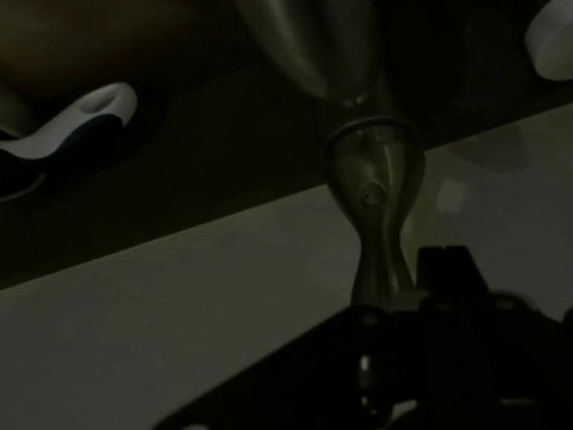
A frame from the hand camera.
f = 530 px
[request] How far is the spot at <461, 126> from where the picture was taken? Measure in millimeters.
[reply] 344 mm
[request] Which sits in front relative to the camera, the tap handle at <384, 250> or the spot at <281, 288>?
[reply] the tap handle at <384, 250>
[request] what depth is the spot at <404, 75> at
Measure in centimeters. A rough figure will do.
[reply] 35 cm
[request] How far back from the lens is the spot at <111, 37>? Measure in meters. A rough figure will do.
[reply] 0.37 m
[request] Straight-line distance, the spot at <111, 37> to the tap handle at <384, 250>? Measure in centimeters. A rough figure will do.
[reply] 25 cm
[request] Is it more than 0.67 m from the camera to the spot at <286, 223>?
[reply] no
